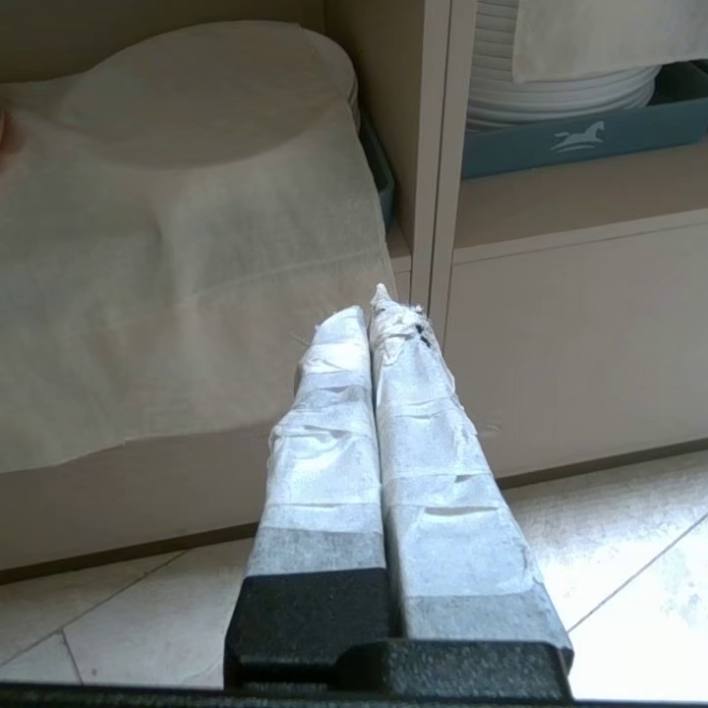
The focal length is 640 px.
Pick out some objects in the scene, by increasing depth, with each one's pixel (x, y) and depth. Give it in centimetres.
- blue plastic tray: [384, 183]; 48.6 cm
- white plate: [483, 78]; 50.3 cm
- white plate: [522, 95]; 50.4 cm
- white plate: [552, 101]; 50.9 cm
- white plate: [341, 72]; 51.9 cm
- white plate: [642, 95]; 52.6 cm

